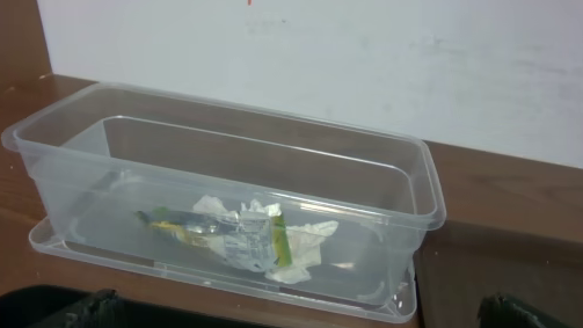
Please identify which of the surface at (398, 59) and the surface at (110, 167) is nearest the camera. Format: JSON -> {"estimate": "surface at (110, 167)"}
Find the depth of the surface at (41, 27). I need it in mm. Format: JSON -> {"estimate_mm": 640}
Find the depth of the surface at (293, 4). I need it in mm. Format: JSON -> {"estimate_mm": 549}
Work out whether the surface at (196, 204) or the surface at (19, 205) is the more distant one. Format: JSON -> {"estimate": "surface at (19, 205)"}
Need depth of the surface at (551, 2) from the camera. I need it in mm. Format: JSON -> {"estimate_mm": 488}
